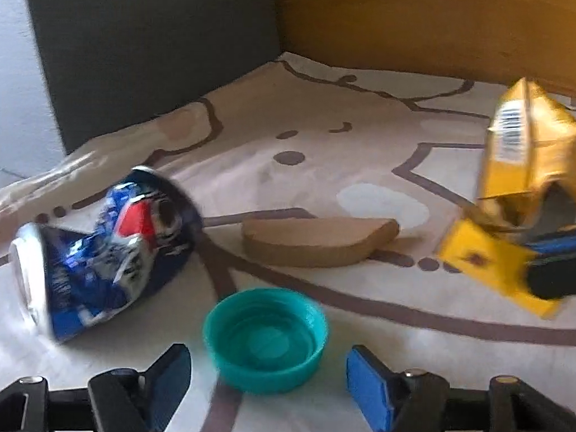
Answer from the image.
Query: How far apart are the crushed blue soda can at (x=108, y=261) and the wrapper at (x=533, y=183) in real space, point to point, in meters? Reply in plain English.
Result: From the crushed blue soda can at (x=108, y=261) to the wrapper at (x=533, y=183) it is 0.177 meters.
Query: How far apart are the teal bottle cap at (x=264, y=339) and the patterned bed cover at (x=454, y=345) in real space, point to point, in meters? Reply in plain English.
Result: From the teal bottle cap at (x=264, y=339) to the patterned bed cover at (x=454, y=345) it is 0.083 meters.
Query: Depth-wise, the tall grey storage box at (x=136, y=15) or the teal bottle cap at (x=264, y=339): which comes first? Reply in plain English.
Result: Of the teal bottle cap at (x=264, y=339) and the tall grey storage box at (x=136, y=15), the one nearer the lens is the teal bottle cap.
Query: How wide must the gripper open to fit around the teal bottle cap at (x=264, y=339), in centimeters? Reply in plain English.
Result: Width-wise, the teal bottle cap at (x=264, y=339) comes in at 4.8 centimeters.
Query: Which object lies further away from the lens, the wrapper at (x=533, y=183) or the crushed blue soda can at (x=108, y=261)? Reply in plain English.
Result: Comparing how far the wrapper at (x=533, y=183) and the crushed blue soda can at (x=108, y=261) are from the camera, the farther is the crushed blue soda can.
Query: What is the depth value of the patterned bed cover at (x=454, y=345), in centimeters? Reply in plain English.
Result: From the lens, the patterned bed cover at (x=454, y=345) is about 16.5 centimeters away.
